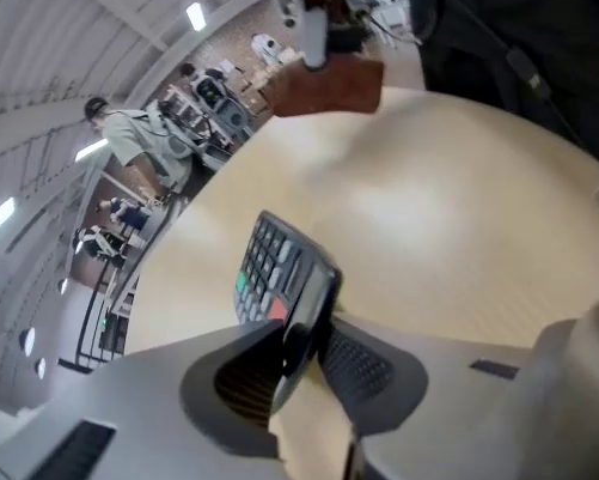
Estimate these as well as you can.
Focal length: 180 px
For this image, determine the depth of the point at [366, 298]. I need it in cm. 13.9
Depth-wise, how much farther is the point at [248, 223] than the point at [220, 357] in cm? 23.7
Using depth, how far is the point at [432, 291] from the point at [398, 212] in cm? 8.0
